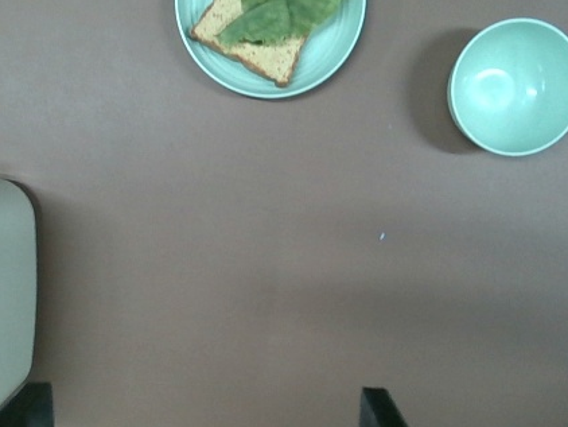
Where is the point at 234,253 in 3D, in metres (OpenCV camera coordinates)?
(-0.057, 0.046, 0.594)

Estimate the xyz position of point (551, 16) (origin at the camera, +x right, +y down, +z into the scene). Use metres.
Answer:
(0.288, -0.213, 0.589)

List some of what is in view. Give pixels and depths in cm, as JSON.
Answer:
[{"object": "green bowl", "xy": [517, 86], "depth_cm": 57.9}]

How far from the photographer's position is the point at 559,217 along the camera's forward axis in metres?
0.614

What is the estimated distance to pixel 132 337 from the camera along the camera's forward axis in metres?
0.597

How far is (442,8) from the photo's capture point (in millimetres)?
580

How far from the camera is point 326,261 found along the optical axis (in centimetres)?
60.1

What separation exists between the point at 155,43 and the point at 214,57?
69mm

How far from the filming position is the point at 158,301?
0.594 m

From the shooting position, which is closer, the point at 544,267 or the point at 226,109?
the point at 226,109

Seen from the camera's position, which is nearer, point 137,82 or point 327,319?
point 137,82

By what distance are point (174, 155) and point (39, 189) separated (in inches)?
6.26

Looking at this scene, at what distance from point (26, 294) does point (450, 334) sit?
0.480 meters

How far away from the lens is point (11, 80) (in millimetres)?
556

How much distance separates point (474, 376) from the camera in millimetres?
628

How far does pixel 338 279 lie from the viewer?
604mm

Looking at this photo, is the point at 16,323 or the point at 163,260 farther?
the point at 163,260

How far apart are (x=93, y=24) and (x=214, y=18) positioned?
13.7 centimetres
